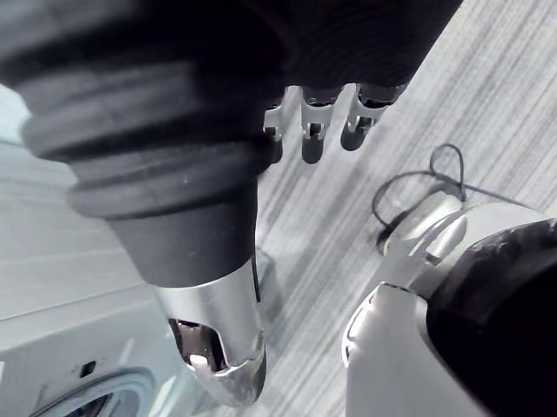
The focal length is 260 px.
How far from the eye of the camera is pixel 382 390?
9.6 centimetres

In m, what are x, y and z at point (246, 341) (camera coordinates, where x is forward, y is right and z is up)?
(0.074, -0.007, -0.035)

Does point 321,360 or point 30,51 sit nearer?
point 30,51

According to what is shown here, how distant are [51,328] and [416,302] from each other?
0.239 meters

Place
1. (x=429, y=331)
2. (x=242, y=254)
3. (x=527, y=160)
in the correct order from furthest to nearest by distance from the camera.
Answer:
(x=527, y=160) → (x=429, y=331) → (x=242, y=254)

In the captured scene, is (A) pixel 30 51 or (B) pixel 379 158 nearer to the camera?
(A) pixel 30 51

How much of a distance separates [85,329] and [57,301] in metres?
0.034

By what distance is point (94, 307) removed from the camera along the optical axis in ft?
0.734

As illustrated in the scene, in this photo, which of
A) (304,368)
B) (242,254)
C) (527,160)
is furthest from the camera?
(304,368)

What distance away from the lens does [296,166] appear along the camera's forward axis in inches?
24.24

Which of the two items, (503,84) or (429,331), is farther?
(503,84)

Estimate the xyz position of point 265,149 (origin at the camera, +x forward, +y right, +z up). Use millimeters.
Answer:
(61, -2, 16)

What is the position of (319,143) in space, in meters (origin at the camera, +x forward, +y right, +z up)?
(0.178, 0.032, 0.051)

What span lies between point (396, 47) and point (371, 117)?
0.261 feet

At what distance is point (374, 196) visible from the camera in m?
0.558

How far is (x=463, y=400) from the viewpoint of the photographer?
0.242ft

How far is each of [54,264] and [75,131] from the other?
27.0 cm

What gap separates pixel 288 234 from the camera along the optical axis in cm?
63.0

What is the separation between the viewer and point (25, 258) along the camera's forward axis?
0.236 m

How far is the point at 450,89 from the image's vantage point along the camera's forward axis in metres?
0.503

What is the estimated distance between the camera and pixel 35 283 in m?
0.217

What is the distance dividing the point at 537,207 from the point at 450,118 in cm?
22.0

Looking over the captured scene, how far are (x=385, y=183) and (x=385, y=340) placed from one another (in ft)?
1.727
